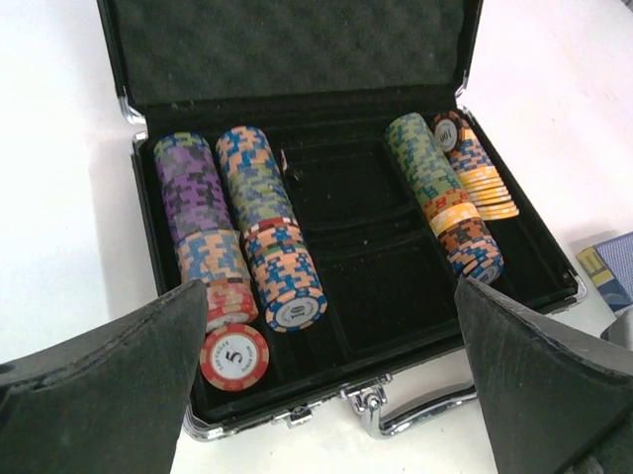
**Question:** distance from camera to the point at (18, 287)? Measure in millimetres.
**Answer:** 270 mm

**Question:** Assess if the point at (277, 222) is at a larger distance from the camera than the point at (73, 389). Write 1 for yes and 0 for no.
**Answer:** 1

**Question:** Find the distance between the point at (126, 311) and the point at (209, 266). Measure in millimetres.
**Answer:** 70 mm

